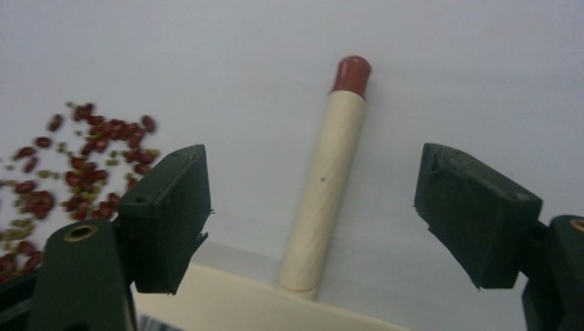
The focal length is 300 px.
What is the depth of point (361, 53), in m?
0.21
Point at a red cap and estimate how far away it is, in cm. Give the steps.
Location: (353, 76)
Edges: (338, 71), (366, 78)
Size in the image = sqrt((366 - 338)**2 + (78 - 71)**2) = 29 px
Real size ~ 1.8 cm
Depth = focal length * real size / size in the image = 300 * 1.8 / 29 = 18.6 cm
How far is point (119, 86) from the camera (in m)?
0.25
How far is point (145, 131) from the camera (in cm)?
22.4
